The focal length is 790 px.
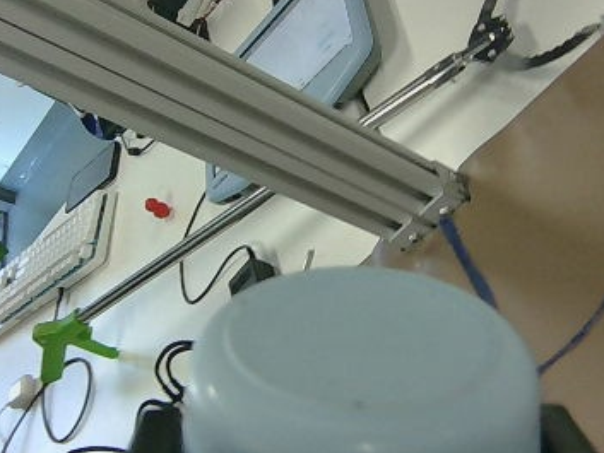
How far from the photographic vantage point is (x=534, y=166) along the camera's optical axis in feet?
1.74

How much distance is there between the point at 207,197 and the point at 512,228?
1.632 ft

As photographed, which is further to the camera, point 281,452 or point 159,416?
point 159,416

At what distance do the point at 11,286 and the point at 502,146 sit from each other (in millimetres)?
1086

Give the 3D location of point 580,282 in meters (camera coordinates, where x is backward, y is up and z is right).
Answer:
(-0.479, -0.033, 0.167)

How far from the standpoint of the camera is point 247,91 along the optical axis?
455 millimetres

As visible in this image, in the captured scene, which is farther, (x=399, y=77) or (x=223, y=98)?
(x=399, y=77)

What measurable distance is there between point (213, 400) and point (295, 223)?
0.72m

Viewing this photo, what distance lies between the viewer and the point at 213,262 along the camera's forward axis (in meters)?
0.95

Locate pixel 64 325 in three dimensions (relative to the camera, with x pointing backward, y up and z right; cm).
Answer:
(-99.4, -12.2, -29.4)

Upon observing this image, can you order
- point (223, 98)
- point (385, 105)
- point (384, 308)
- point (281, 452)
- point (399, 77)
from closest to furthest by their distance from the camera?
point (281, 452) < point (384, 308) < point (223, 98) < point (385, 105) < point (399, 77)

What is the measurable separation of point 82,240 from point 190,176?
9.65 inches

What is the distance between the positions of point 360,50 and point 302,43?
0.378 ft

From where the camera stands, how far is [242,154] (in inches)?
19.27

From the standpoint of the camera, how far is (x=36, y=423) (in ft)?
3.89

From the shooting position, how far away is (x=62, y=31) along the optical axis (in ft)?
1.32

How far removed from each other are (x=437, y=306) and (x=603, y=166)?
0.39 meters

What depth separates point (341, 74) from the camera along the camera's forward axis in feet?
2.67

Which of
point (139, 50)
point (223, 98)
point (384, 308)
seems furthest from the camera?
point (223, 98)

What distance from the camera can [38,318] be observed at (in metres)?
1.32

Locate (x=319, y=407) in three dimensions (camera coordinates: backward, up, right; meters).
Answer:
(-0.116, -0.026, 0.002)

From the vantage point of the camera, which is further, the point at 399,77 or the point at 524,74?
the point at 399,77

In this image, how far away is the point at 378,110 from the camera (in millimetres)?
744
